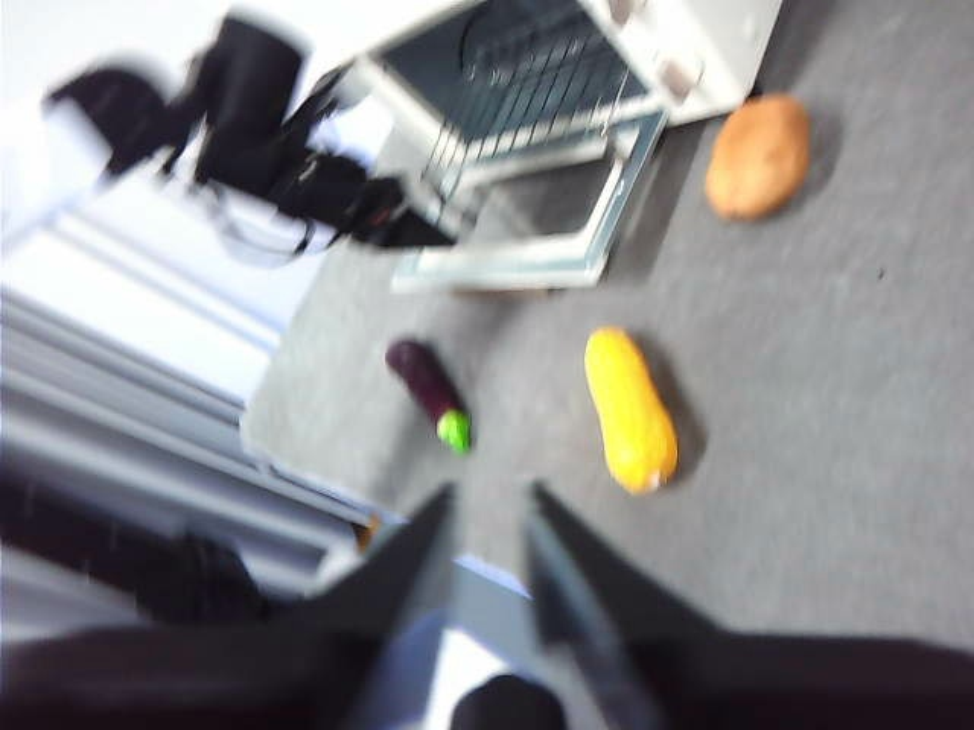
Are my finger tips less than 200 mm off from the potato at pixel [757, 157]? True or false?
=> False.
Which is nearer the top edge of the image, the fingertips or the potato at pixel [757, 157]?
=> The potato at pixel [757, 157].
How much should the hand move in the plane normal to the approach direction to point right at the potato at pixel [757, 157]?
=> Right 173 mm, then up 34 mm.
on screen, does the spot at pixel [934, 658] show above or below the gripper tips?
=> Below.
